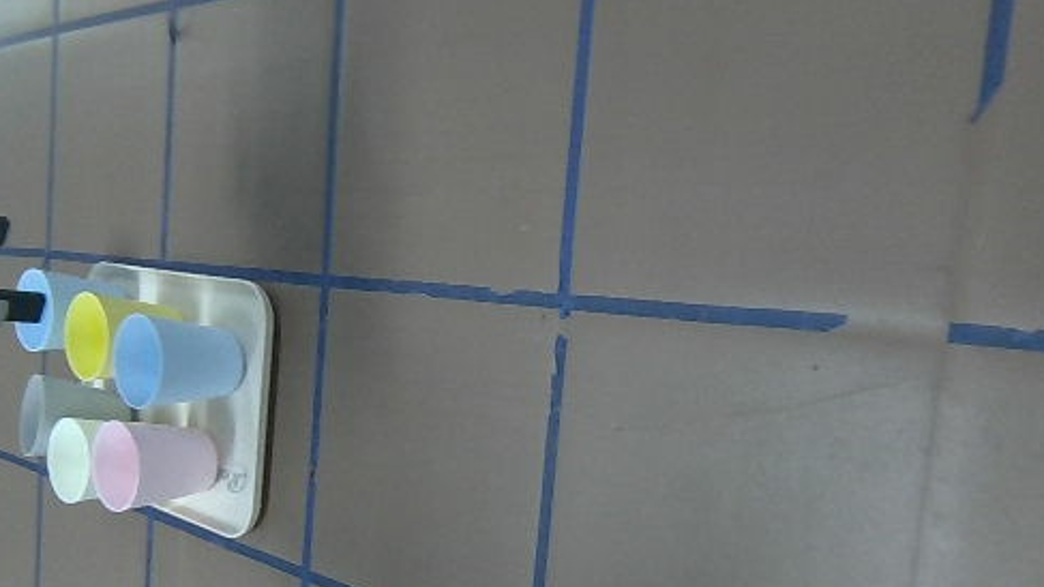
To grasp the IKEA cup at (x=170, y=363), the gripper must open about 2.5 in.
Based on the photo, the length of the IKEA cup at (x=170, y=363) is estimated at 4.0 in.
